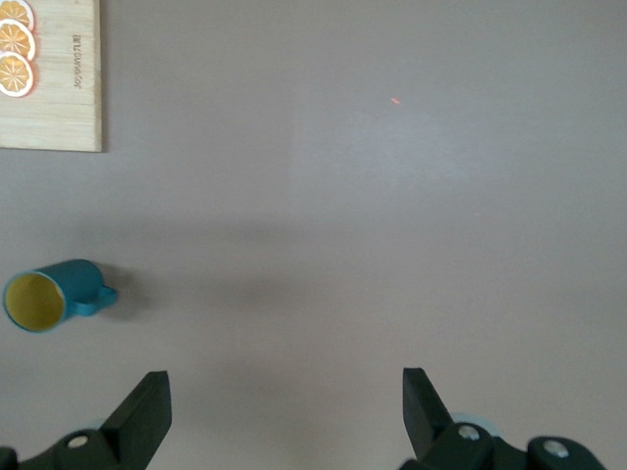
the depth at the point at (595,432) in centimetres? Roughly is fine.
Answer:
approx. 59 cm
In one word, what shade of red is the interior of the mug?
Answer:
Yellow.
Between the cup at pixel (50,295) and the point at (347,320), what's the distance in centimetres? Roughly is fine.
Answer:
approx. 43 cm
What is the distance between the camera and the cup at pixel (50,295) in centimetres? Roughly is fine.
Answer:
approx. 57 cm
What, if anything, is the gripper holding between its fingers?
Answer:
The gripper is not holding anything between its fingers.
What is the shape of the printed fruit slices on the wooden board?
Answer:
The printed fruit slices are round.
